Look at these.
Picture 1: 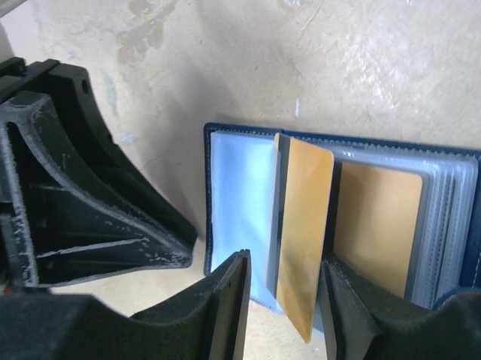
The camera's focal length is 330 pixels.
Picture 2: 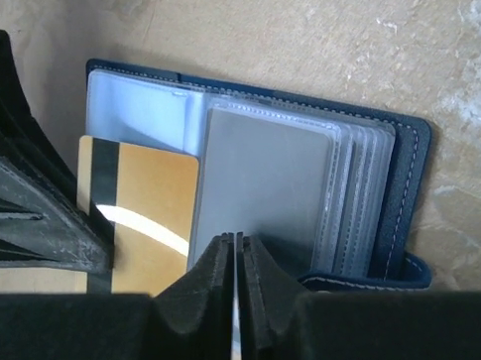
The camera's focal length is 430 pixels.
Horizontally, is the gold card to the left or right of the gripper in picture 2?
Left.
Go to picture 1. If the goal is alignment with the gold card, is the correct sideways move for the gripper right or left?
Right.
